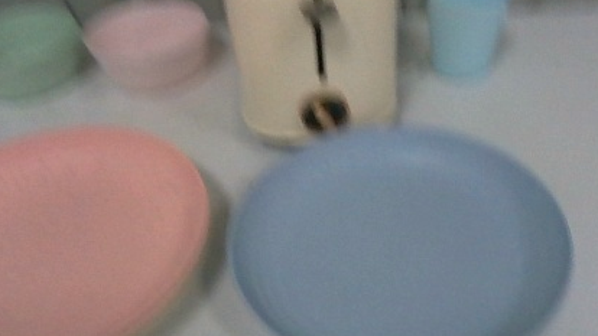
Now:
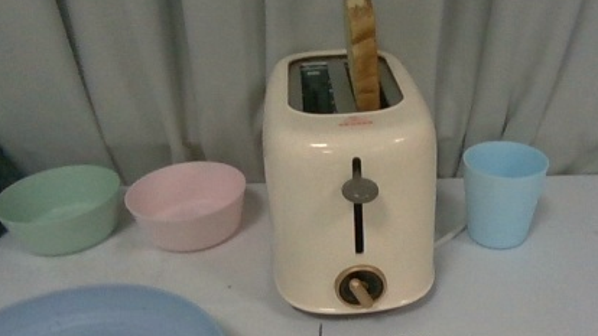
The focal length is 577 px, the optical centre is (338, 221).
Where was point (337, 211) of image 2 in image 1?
[297, 34]
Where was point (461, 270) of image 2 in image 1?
[423, 98]
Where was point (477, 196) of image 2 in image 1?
[439, 23]
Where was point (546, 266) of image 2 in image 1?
[505, 92]
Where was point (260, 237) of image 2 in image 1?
[225, 74]
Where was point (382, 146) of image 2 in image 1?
out of view
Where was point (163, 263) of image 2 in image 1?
[130, 102]
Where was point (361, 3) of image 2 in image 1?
out of view
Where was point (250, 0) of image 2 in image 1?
out of view
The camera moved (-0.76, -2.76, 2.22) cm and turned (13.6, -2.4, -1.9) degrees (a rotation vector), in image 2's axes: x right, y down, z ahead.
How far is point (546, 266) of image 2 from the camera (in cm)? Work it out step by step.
In image 1: (505, 92)
Lens distortion: small
Corrected for the turn = (505, 92) rotated by (-13.6, 2.4, 1.9) degrees = (529, 236)
Shift in y = 236 − 266 = -30 px
Pixels from centre = 236 − 221 = 15 px
Depth = (focal length × move down − pixels from centre × move ahead) / shift = (577 × (-2.76) − 15 × 2.22) / (-30) = (-1592.52 − 33.3) / (-30) = -1625.82 / (-30) = 54.2 cm
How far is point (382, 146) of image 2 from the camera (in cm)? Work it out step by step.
In image 1: out of view, so can't triangulate
Depth ≈ 39.8 cm
